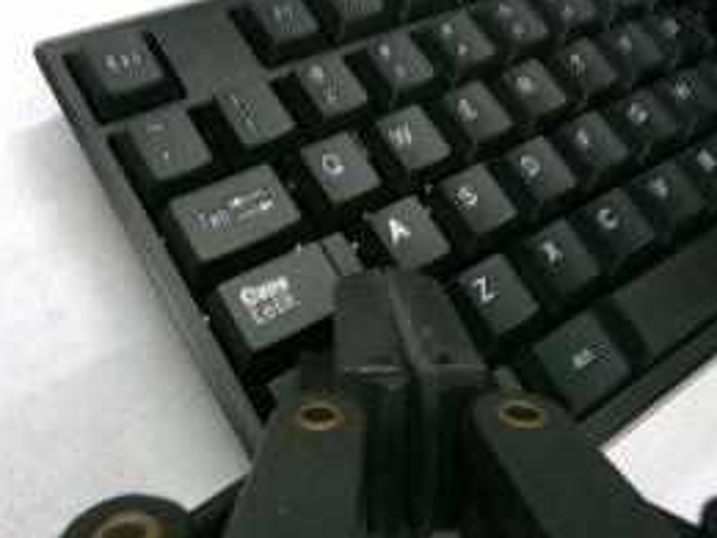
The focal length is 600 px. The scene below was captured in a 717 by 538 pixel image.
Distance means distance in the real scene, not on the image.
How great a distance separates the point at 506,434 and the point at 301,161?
0.245 feet

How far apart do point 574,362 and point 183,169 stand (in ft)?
0.280

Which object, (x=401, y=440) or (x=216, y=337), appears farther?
(x=216, y=337)

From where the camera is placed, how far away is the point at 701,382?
14.8 centimetres

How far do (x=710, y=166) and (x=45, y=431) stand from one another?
161 millimetres

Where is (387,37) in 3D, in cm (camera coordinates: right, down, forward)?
(0.7, -5.5, 14.2)

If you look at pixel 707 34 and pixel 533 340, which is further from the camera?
pixel 707 34

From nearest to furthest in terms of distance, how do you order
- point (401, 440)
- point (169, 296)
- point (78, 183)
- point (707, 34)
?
point (401, 440) → point (169, 296) → point (78, 183) → point (707, 34)

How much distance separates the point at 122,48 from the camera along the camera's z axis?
12.2 centimetres

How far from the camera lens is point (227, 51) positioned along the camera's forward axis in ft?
0.436

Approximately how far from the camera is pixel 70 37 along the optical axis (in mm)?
124

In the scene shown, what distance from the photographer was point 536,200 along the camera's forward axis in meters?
0.133

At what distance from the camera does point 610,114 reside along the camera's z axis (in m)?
0.152

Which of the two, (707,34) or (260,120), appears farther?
(707,34)

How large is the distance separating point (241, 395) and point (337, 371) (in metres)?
0.035

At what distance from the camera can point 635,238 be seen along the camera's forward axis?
0.445ft

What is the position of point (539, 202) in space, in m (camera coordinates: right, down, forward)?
(0.039, -0.015, 0.133)

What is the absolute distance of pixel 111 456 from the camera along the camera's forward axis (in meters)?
0.108

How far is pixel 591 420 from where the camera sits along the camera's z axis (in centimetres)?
11.9

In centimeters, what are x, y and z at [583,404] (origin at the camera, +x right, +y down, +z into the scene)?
(4.3, 2.6, 11.7)

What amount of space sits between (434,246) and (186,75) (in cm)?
6.5

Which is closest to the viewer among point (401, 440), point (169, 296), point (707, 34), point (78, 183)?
point (401, 440)
